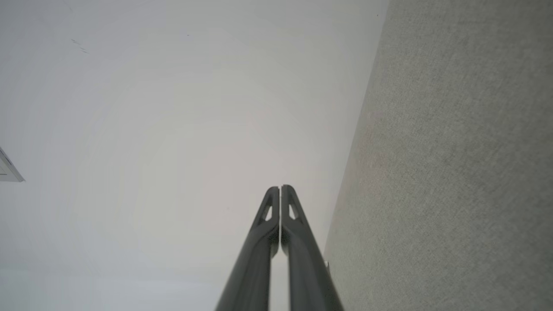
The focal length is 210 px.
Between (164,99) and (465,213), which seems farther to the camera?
(164,99)

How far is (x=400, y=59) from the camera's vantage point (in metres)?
0.254

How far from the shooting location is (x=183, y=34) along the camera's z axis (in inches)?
18.79

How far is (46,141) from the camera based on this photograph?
23.12 inches

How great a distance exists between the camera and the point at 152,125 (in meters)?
0.574

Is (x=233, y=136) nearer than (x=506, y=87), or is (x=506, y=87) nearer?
(x=506, y=87)

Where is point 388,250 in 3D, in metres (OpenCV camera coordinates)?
(0.141, 0.118, 0.262)

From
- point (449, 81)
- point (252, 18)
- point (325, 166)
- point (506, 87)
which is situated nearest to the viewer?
point (506, 87)

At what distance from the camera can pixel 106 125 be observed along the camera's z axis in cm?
57.0

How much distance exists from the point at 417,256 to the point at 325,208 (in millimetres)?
523

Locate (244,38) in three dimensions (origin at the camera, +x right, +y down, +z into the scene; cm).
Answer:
(-7.0, -26.8, 48.8)

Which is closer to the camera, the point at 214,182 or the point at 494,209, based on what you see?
the point at 494,209

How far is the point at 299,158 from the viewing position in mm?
636

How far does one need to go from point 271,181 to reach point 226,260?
16.10 inches

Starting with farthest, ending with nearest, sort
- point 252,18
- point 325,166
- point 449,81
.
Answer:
point 325,166 > point 252,18 > point 449,81

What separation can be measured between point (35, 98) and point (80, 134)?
0.134 metres

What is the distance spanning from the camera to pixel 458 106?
16.8cm

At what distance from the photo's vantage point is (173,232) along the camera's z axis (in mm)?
758

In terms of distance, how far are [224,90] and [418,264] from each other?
20.03 inches

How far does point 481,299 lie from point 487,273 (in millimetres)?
21

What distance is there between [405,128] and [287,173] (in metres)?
0.446

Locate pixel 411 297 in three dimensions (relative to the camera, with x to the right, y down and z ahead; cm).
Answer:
(14.4, 15.0, 21.8)

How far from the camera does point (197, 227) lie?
0.752 metres
